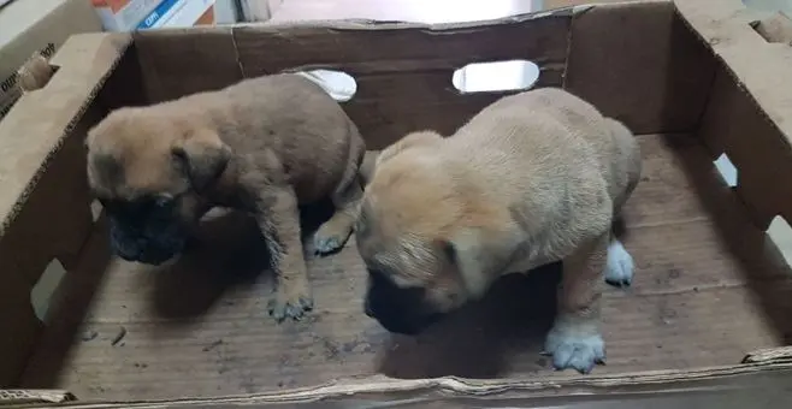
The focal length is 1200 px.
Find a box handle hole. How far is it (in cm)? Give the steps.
Position in the image: (496, 76)
Endpoints: (451, 79), (538, 73)
Size in the image = √((538 - 451)² + (79 - 73)²) = 87 px
Physical size ≈ 10.0 cm
Depth = focal length · physical size / size in the image = 1200 · 10.0 / 87 = 137.9 cm
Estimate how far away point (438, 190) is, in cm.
66.9
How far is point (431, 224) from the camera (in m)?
0.66
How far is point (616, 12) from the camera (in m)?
0.95
